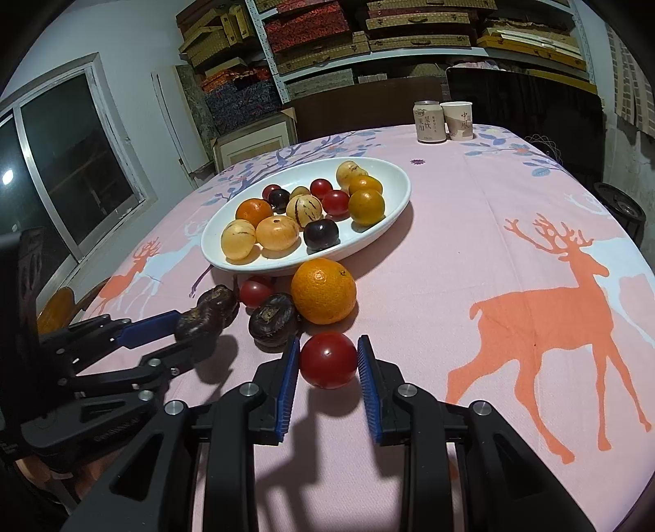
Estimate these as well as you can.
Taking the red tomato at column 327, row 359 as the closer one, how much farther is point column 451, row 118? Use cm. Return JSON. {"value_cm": 28}
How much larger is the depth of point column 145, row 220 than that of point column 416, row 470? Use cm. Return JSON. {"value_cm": 111}
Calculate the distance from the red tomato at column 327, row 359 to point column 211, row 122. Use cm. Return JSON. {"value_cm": 197}
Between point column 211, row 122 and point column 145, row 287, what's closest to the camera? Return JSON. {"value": "point column 145, row 287"}
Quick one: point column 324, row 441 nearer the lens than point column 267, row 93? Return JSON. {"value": true}
